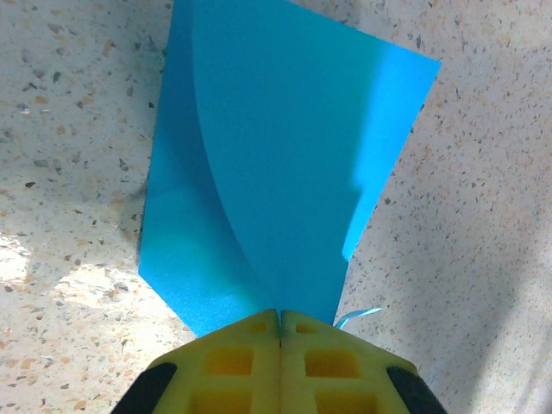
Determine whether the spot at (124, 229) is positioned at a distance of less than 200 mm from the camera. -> yes
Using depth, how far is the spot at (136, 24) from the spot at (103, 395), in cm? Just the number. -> 13.2
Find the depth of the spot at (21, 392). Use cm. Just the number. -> 11.3
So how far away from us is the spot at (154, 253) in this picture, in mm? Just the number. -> 120
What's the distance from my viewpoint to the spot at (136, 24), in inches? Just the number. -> 3.8
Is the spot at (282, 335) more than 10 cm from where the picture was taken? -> no
